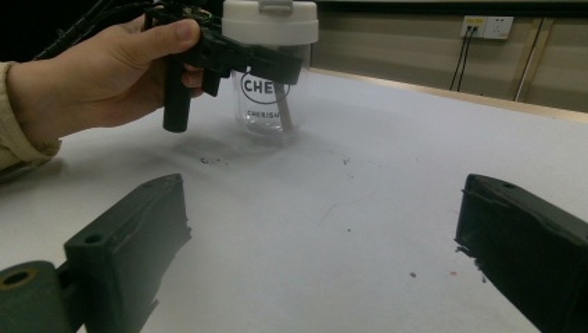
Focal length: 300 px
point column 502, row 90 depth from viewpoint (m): 1.256
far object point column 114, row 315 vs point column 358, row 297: point column 358, row 297
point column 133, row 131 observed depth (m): 0.348
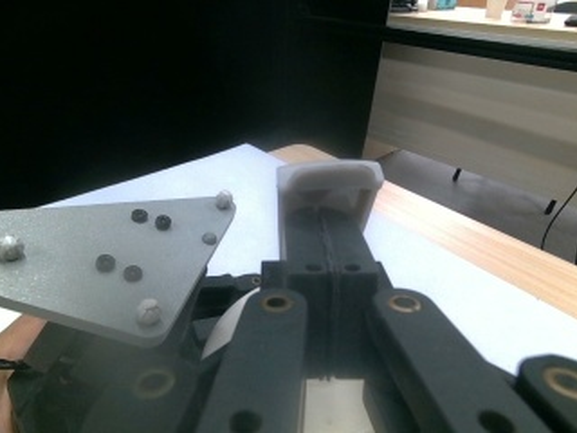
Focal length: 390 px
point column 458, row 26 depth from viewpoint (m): 1.187
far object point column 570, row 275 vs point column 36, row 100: point column 36, row 100
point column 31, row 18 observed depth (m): 0.565
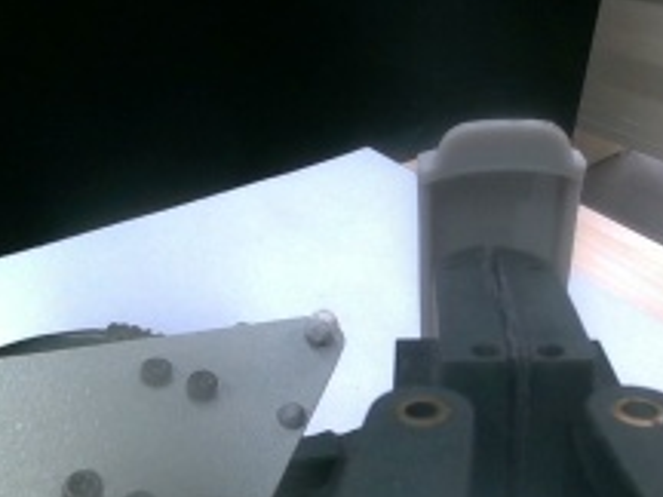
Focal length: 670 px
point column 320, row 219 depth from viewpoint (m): 0.458
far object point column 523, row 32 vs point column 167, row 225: point column 523, row 32
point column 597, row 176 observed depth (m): 1.953
